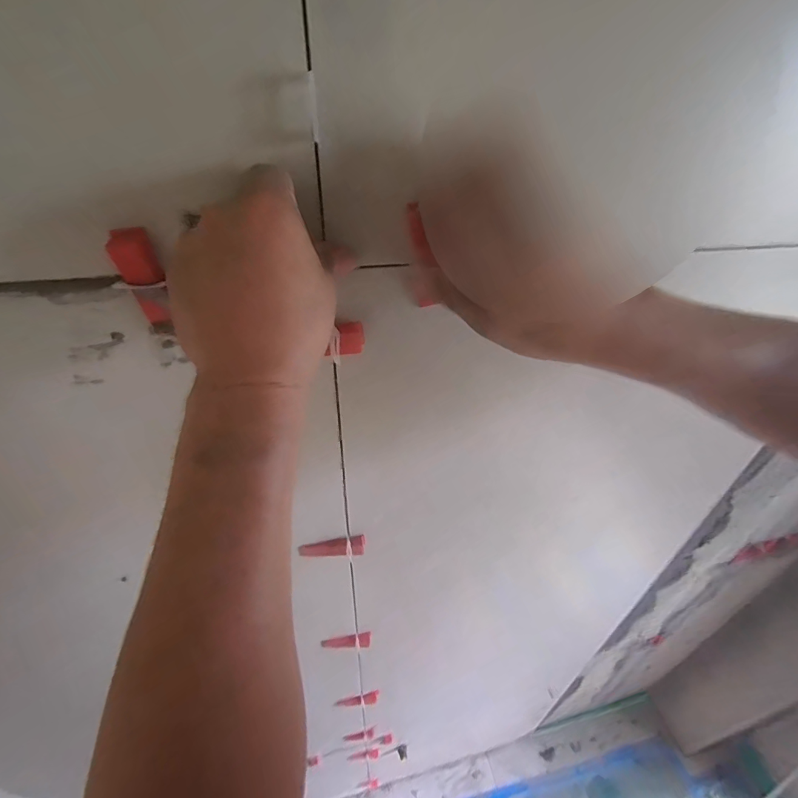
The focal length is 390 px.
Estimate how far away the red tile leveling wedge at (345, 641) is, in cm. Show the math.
Edge pixels: (321, 647), (371, 638)
True size ≈ 7.6 cm
Size in the image = √((371 − 321)² + (647 − 638)²) = 51 px
Distance = focal length × true size ÷ size in the image = 390 × 7.6 ÷ 51 = 58.1 cm
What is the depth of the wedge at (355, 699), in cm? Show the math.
Edge pixels: (334, 706), (379, 694)
True size ≈ 9.0 cm
Size in the image = √((379 − 334)² + (706 − 694)²) = 47 px
Distance = focal length × true size ÷ size in the image = 390 × 9.0 ÷ 47 = 74.7 cm
